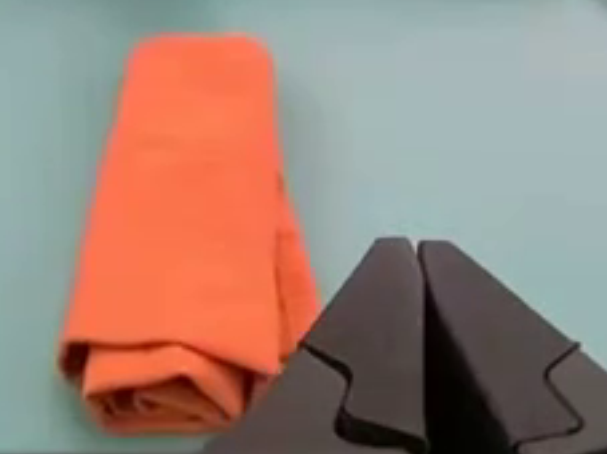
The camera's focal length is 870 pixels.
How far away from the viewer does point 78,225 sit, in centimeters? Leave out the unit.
35.8
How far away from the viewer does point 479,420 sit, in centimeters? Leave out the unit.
7.1
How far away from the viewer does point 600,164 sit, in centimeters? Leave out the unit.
44.1
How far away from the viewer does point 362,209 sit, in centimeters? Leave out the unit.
38.9
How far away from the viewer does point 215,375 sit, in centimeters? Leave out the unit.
26.3
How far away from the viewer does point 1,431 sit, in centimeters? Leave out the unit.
27.5
